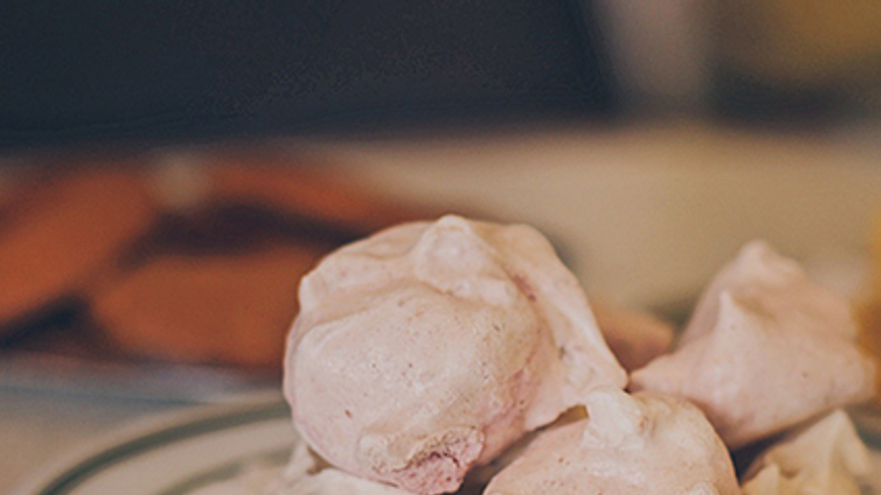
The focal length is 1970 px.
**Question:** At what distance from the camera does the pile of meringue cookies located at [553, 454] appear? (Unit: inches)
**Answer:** That's 12.5 in.

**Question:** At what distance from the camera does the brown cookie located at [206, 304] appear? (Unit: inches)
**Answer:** That's 19.6 in.

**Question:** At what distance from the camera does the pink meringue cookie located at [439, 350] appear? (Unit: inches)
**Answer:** That's 12.3 in.

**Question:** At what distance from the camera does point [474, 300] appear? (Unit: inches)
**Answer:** That's 12.5 in.

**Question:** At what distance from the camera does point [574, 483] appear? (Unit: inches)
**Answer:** That's 12.3 in.

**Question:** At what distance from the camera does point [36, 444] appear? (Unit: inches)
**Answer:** That's 19.1 in.

